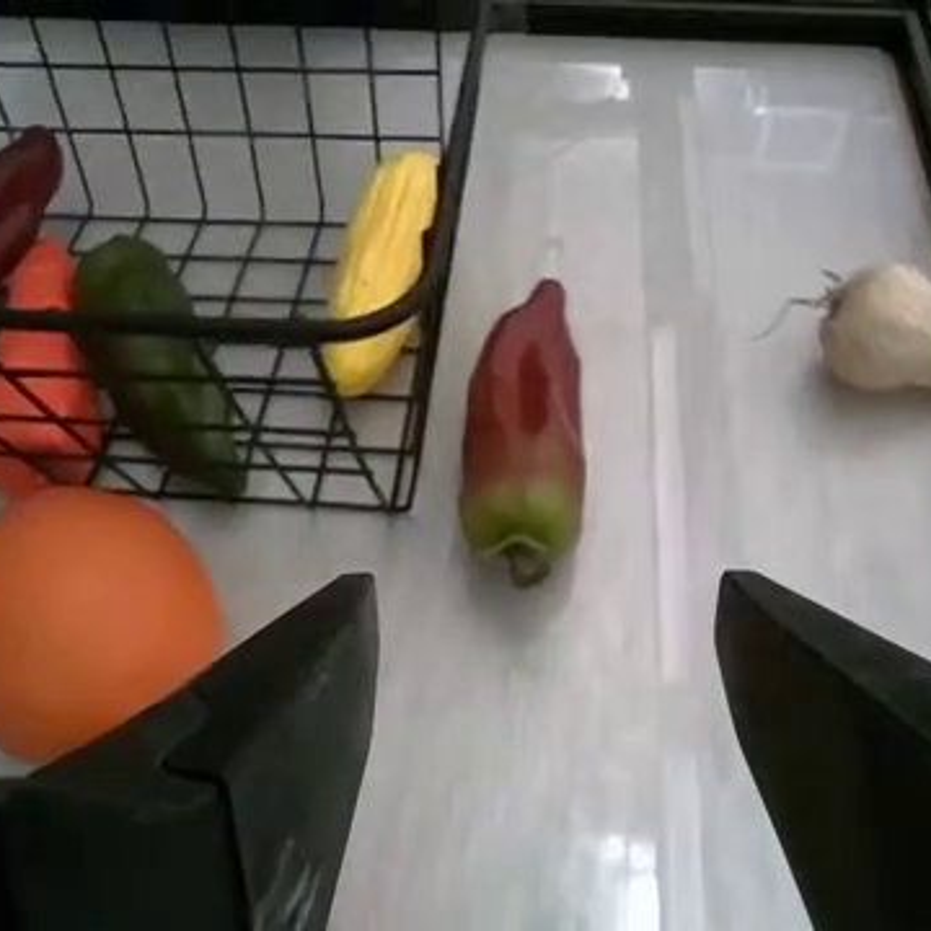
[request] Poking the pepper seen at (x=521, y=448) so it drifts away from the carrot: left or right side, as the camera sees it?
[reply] left
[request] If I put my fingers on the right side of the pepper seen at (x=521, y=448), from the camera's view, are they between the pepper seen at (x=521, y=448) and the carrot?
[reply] no
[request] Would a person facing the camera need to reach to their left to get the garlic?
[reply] yes
